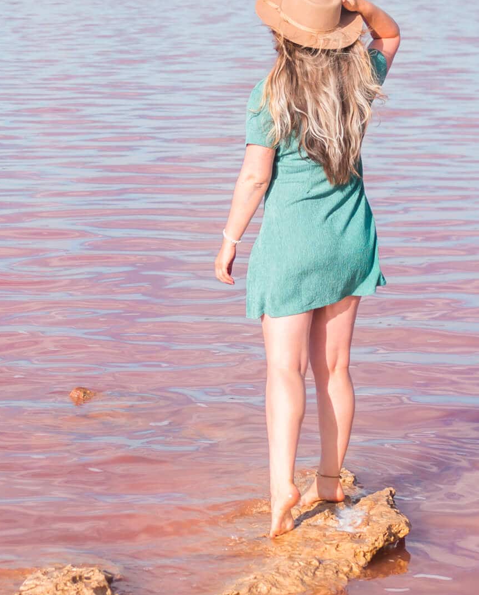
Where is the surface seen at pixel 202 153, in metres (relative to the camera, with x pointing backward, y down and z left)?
(-13.76, -1.51, 0.39)

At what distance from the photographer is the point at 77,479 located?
546 centimetres

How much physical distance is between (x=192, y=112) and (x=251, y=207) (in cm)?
1270

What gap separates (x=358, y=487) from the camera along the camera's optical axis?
215 inches

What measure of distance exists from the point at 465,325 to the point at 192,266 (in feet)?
6.97

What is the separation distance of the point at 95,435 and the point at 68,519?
3.10 ft

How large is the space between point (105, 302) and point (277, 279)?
3725mm

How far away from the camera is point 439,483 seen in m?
5.59

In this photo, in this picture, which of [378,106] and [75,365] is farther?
[378,106]

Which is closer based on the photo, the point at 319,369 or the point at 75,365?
the point at 319,369

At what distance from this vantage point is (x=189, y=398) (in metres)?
6.56

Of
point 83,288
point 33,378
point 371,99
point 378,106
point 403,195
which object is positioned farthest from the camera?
point 378,106

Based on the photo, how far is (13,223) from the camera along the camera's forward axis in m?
10.3

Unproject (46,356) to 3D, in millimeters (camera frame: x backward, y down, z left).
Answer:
(-7091, 320, 1043)

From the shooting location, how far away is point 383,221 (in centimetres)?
1082

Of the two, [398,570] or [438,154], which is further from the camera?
[438,154]

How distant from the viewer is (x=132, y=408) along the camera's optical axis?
21.0 ft

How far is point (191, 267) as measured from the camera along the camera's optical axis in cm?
908

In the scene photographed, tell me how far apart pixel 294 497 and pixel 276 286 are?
0.78 meters

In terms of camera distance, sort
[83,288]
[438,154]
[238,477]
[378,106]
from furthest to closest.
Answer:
[378,106]
[438,154]
[83,288]
[238,477]

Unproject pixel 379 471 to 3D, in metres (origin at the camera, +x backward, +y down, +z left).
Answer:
(-5.71, 0.74, -0.59)

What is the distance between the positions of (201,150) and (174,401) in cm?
768

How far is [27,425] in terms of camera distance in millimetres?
6094
